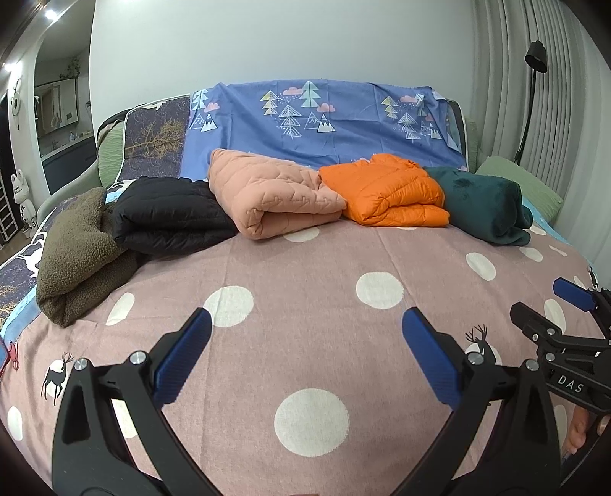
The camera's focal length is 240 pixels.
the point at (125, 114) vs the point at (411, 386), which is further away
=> The point at (125, 114)
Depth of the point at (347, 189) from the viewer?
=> 19.6 in
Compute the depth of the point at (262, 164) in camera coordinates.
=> 17.0 in
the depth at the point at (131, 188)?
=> 16.2 in
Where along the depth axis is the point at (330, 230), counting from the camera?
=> 17.2 in
